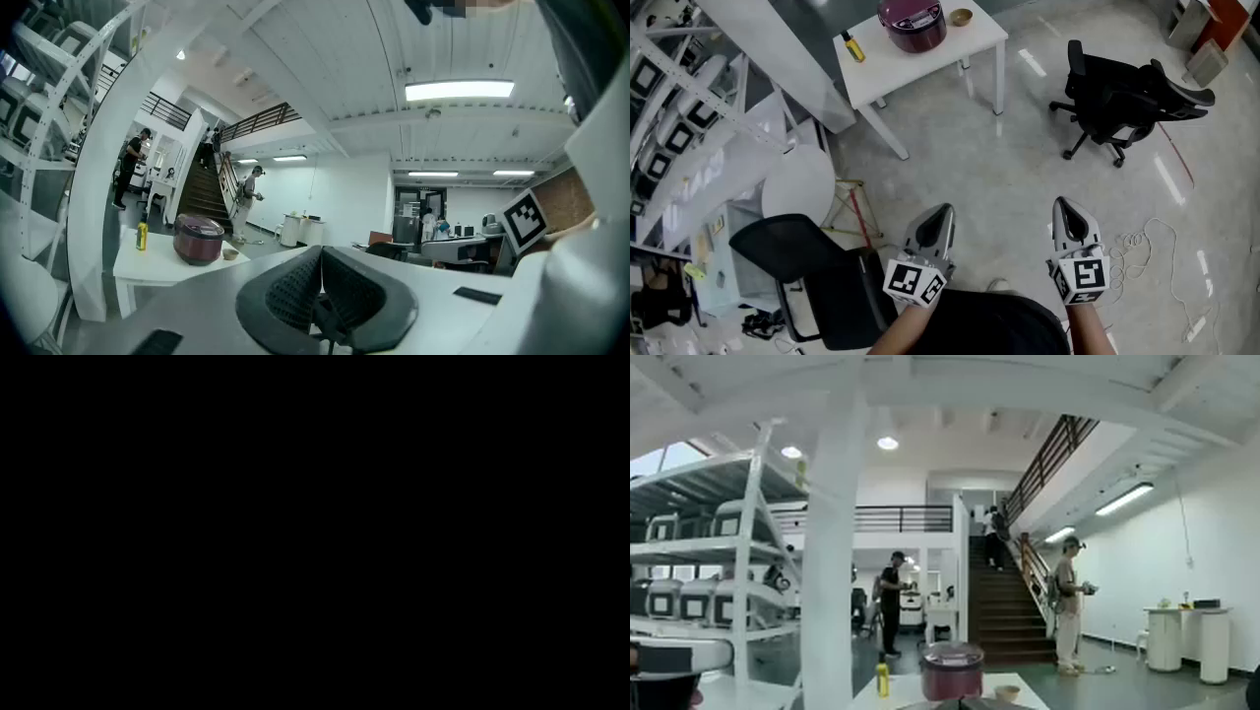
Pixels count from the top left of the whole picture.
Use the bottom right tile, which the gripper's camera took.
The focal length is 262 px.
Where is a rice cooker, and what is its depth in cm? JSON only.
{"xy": [952, 672], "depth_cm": 89.5}
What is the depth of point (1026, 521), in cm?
526.4
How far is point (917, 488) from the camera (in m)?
7.86
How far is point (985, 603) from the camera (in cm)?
468.5
